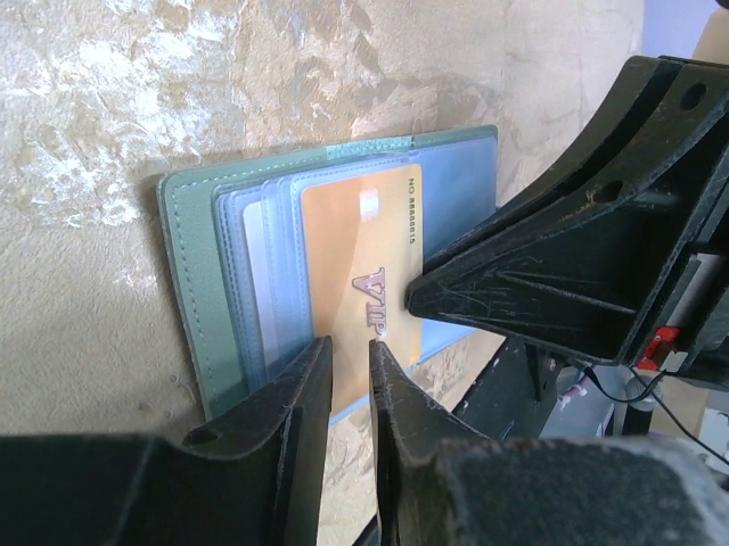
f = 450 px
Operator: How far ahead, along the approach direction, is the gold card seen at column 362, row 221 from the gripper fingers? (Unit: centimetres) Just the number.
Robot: 3.5
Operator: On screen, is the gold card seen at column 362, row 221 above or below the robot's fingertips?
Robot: above
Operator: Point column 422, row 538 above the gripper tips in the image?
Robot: no
